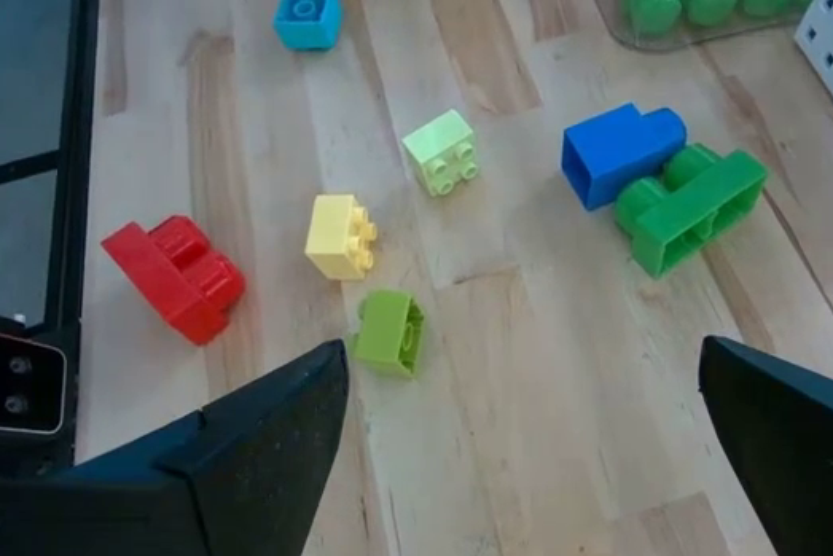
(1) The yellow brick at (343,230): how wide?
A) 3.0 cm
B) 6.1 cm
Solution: A
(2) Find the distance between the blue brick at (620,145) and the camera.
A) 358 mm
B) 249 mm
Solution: B
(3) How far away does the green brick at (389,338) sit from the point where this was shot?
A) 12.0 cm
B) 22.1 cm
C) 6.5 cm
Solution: B
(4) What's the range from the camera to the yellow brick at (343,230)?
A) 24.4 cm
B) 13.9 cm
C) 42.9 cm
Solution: A
